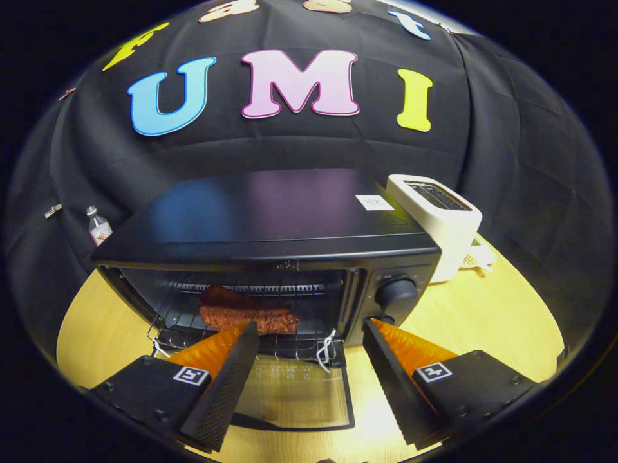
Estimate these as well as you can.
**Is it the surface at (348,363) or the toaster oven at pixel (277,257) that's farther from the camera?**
surface at (348,363)

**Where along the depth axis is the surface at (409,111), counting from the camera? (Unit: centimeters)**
56.0

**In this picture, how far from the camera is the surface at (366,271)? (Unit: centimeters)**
13.5

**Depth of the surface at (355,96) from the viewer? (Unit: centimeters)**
51.6

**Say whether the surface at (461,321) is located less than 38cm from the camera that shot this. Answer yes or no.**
Yes

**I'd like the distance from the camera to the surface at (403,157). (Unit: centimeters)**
66.1

